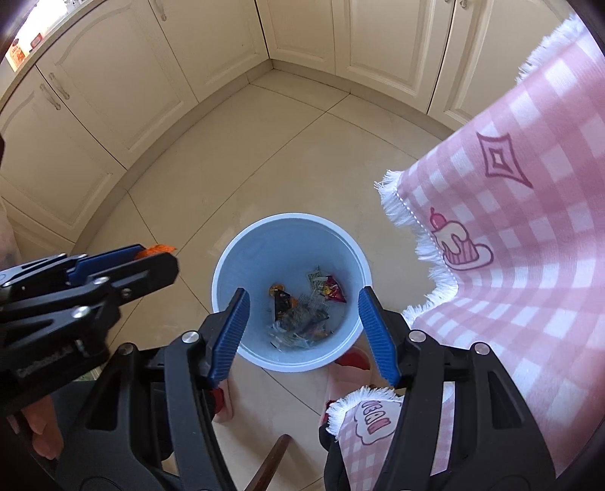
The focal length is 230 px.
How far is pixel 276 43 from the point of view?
2.694ft

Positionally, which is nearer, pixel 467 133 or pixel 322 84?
pixel 467 133

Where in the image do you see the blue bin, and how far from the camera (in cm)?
(227, 264), 36.9 cm

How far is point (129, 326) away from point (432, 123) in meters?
1.298

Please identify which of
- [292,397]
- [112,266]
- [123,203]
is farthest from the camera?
[123,203]

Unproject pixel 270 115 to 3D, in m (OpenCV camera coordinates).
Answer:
(-0.139, -0.481, 0.862)

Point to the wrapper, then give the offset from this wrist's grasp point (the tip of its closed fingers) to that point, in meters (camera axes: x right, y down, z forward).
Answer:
(290,333), offset (-0.034, 0.203, 0.394)

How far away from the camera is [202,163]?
80.4 cm

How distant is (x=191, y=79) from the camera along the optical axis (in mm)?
731

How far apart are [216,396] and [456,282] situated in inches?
22.53

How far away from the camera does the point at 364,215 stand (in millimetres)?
650

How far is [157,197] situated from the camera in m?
0.776

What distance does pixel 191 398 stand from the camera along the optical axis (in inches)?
1.86

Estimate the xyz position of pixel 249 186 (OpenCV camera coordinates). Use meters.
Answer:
(-0.177, -0.153, 0.734)

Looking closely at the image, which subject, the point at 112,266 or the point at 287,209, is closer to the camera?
the point at 112,266

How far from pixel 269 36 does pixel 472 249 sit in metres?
1.191

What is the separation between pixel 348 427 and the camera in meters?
0.178

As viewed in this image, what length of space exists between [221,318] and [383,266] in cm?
55.8

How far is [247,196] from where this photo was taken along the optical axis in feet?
2.355
